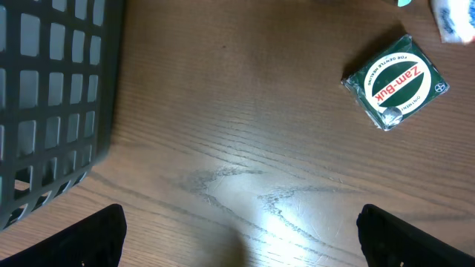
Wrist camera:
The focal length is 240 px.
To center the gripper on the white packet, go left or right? Right
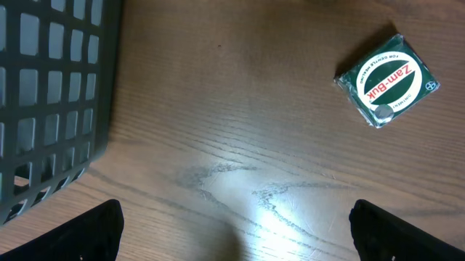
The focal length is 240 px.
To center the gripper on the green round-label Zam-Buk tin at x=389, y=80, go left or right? Right
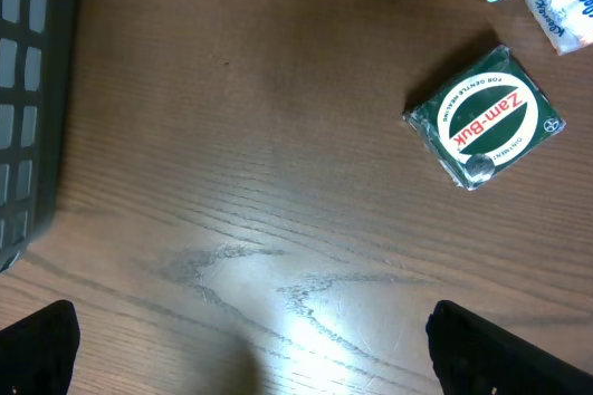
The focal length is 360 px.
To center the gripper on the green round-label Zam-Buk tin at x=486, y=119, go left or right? Right
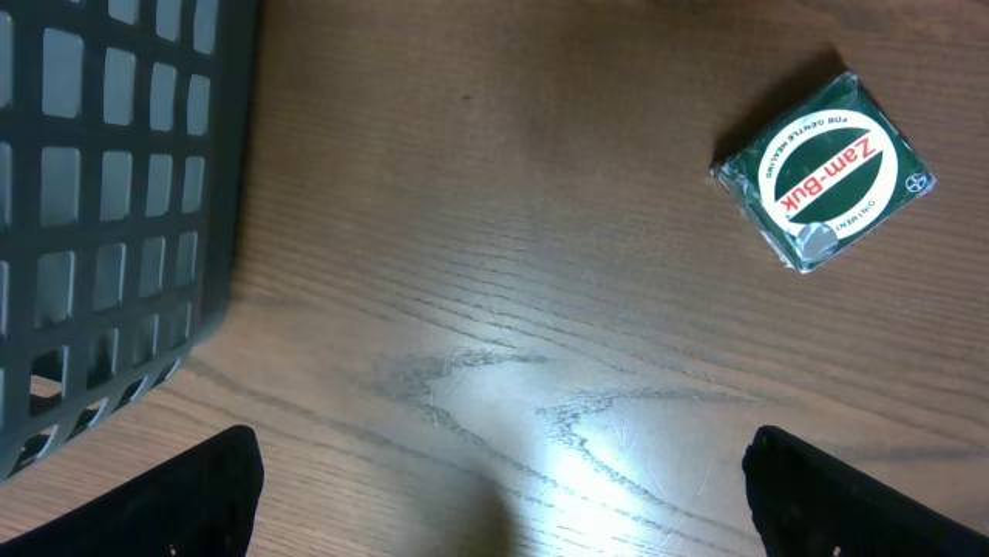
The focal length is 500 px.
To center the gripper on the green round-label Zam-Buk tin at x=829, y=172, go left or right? Right
